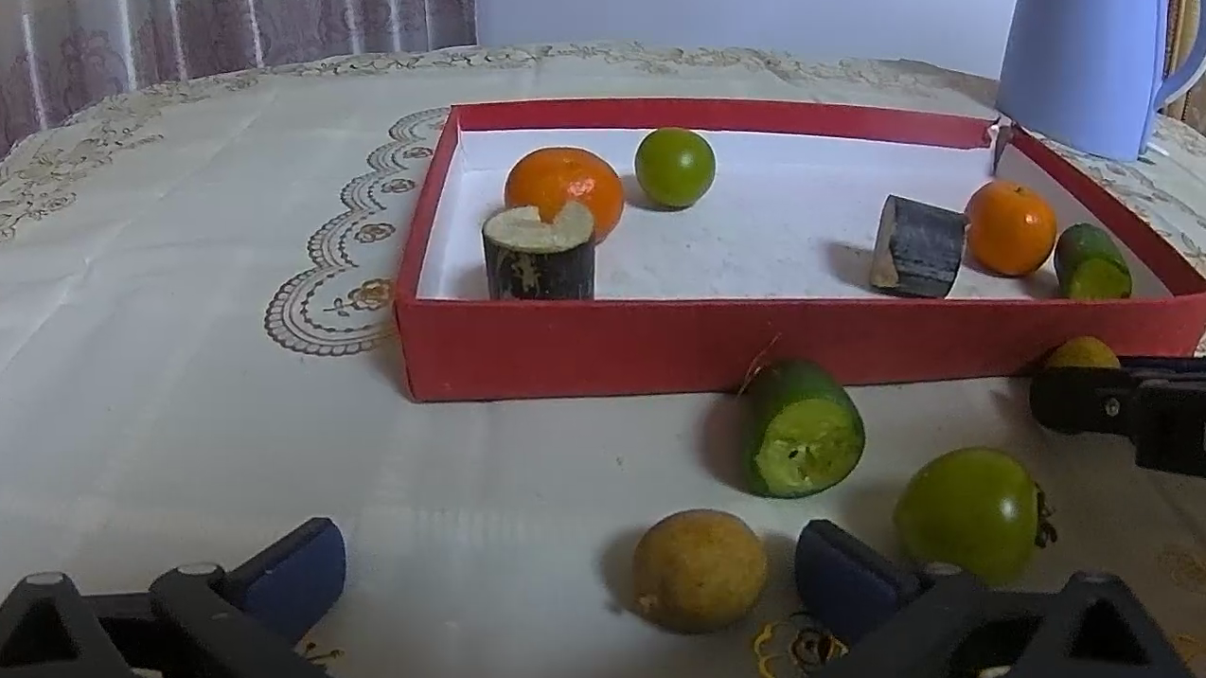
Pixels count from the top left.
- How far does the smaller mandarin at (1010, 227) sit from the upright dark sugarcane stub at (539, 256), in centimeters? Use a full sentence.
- The distance separating the upright dark sugarcane stub at (539, 256) and the smaller mandarin at (1010, 227) is roughly 19.7 centimetres.
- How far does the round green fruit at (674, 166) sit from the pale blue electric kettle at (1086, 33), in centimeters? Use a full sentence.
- The distance separating the pale blue electric kettle at (1086, 33) and the round green fruit at (674, 166) is roughly 43.0 centimetres.
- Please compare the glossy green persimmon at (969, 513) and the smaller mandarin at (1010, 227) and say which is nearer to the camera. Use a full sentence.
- Of the glossy green persimmon at (969, 513) and the smaller mandarin at (1010, 227), the one in front from the camera's view is the glossy green persimmon.
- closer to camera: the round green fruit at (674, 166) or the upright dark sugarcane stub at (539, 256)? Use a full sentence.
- Measured from the camera, the closer of the round green fruit at (674, 166) and the upright dark sugarcane stub at (539, 256) is the upright dark sugarcane stub.
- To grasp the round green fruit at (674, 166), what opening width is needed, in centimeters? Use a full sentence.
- The breadth of the round green fruit at (674, 166) is about 3.4 centimetres.
